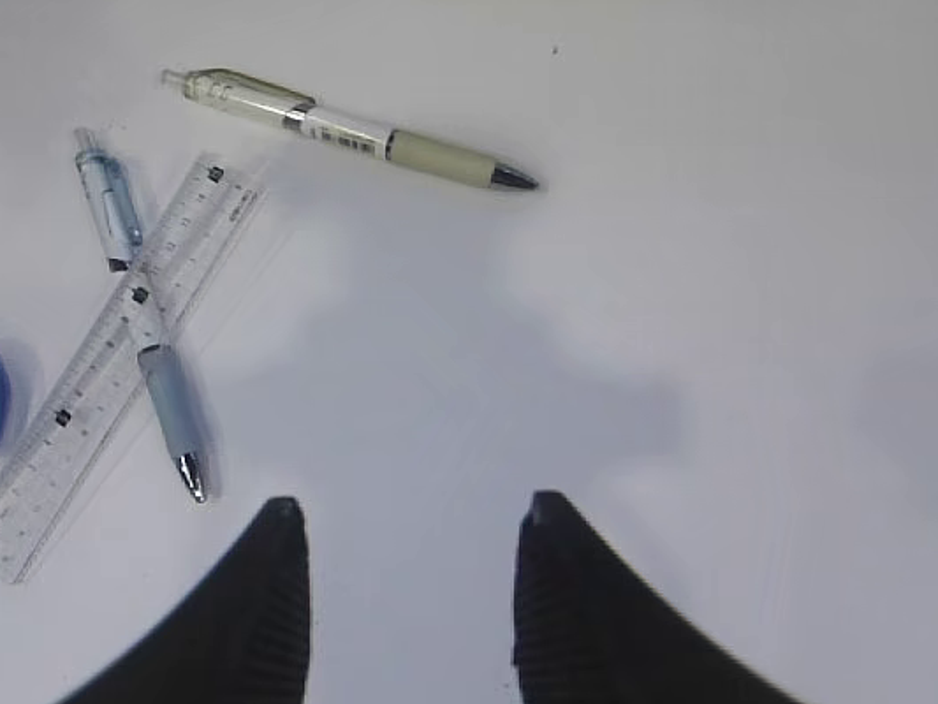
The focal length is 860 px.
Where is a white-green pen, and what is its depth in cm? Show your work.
Pixel: (247, 97)
Opposite edges: (165, 70), (534, 188)
Size in the image = √((534 − 165)² + (188 − 70)²) = 387 px
Physical size ≈ 15.0 cm
Depth = focal length × physical size / size in the image = 860 × 15.0 / 387 = 33.3 cm
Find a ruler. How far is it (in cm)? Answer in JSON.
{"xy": [16, 520], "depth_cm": 29.9}
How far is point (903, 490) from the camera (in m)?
0.26
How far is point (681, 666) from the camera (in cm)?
7.7
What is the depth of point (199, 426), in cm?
29.8
